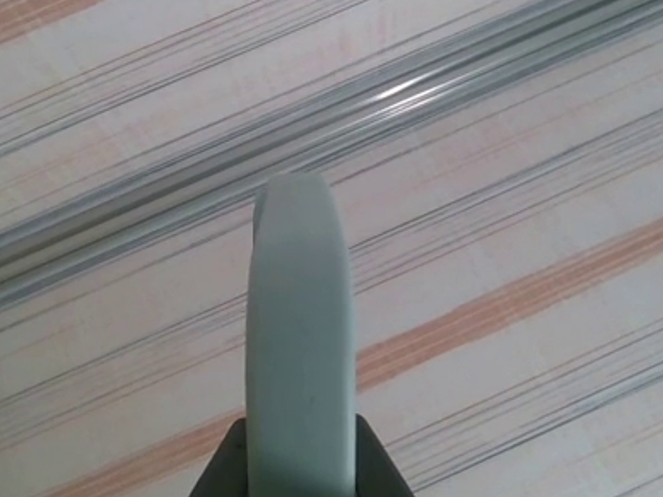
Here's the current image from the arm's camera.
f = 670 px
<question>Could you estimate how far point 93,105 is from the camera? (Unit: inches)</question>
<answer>Somewhere near 22.1 in.</answer>
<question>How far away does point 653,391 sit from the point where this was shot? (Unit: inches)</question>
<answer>Roughly 25.3 in from the viewpoint.</answer>
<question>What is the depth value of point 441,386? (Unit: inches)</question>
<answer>The camera is 25.8 in from point 441,386.</answer>
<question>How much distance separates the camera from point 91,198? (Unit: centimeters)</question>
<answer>Approximately 68.9 cm.</answer>
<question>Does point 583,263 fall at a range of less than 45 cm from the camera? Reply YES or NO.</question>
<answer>NO.</answer>
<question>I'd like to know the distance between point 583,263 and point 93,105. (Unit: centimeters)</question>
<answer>The distance is about 49.5 cm.</answer>
